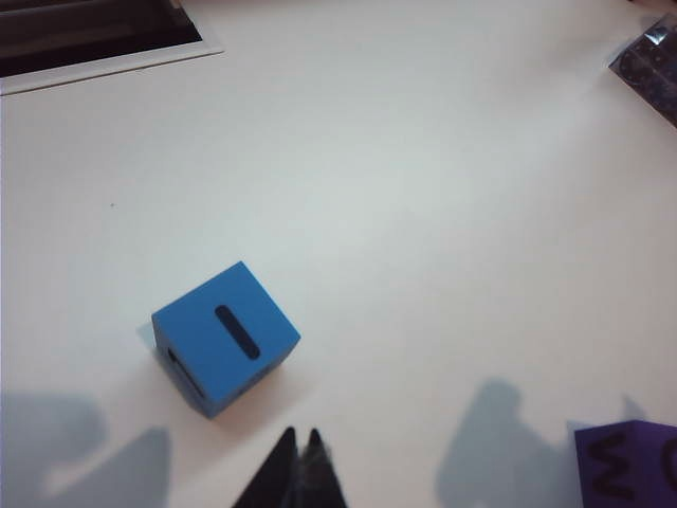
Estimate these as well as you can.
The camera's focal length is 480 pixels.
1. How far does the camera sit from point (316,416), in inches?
roughly 10.7 inches
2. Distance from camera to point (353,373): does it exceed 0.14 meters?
yes
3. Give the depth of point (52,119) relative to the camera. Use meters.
roughly 0.308 meters
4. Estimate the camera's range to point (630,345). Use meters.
roughly 0.361 meters
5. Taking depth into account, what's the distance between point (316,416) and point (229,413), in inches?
roughly 1.9 inches
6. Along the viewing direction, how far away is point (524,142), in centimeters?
roughly 42.9 centimeters
